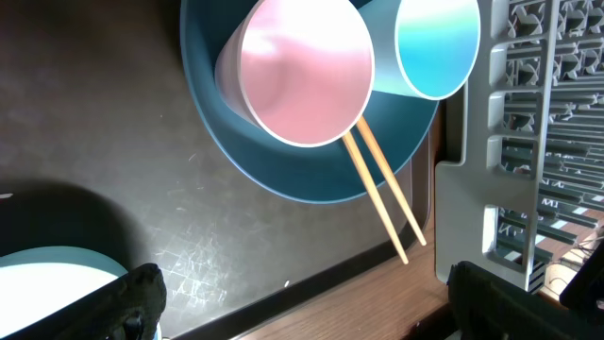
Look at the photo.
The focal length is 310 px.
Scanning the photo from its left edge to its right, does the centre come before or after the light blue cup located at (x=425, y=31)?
Before.
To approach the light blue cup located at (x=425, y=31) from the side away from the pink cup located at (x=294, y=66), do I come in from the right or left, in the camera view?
Right.
